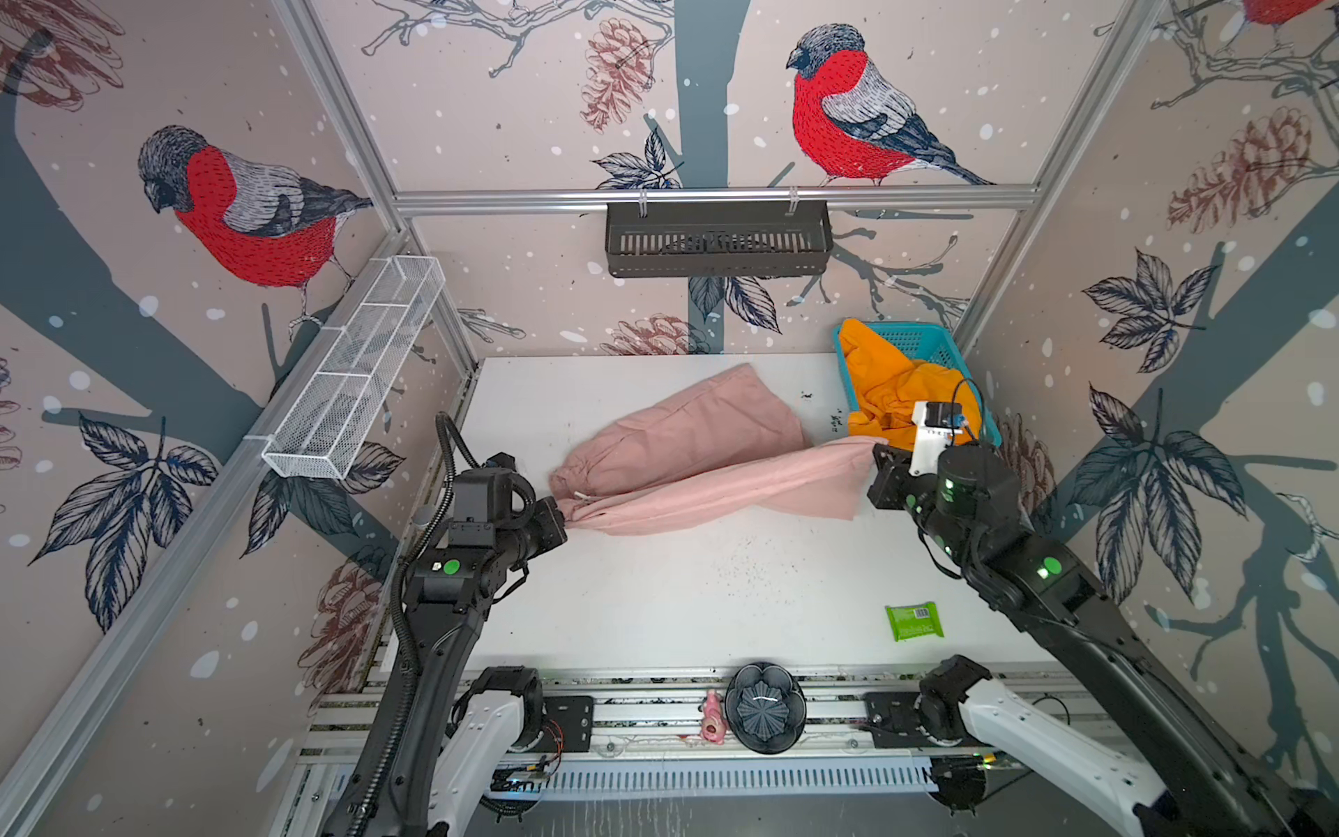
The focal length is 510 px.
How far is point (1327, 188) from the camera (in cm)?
51.4
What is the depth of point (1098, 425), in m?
0.814
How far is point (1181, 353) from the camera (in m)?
0.672
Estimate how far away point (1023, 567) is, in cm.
46.9
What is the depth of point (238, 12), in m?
0.689
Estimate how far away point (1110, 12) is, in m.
0.755
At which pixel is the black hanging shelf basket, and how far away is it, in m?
(791, 236), 0.956 m
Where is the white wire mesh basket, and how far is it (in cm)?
(355, 360), 80.2 cm
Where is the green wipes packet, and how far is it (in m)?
(922, 619), 0.833 m
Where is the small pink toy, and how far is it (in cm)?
(715, 723), 71.3 cm
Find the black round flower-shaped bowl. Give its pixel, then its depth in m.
(765, 707), 0.750 m
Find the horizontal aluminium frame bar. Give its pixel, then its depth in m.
(631, 201), 0.914 m
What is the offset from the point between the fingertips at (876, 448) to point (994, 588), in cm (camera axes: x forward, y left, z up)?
-23.3, -2.3, -11.1
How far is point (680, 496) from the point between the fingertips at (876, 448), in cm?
28.5
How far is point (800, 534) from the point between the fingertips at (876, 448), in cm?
30.7
